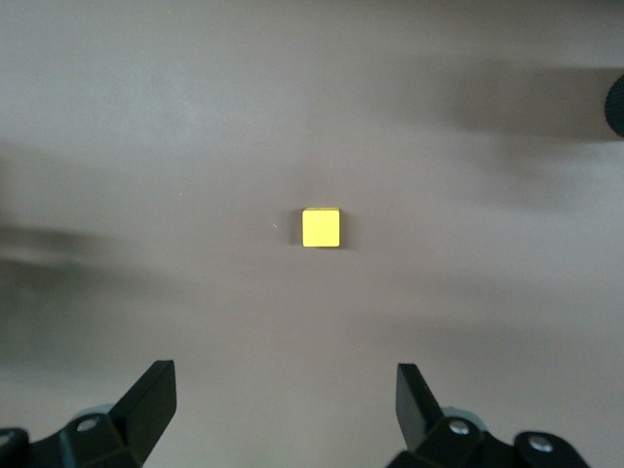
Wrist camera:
Estimate the distance that separates the surface at x=240, y=40 and the surface at x=271, y=346. Measure in centimetres. Don't use digits. Answer: Forty-six centimetres
From this vantage point, how far off is the surface at x=236, y=63 in centimetres? Don't use digits. Answer: Fifty-three centimetres
How far apart, point to point, are the surface at x=294, y=15 and the surface at x=421, y=124 in centimetres? Don't use digits. Answer: Twenty-three centimetres
The surface at x=455, y=453 vs the surface at x=271, y=346, which is nearer the lens? Answer: The surface at x=455, y=453
How far away from the viewer does the surface at x=421, y=124 sit in centimetres? Don't use digits. Answer: Fifty-three centimetres
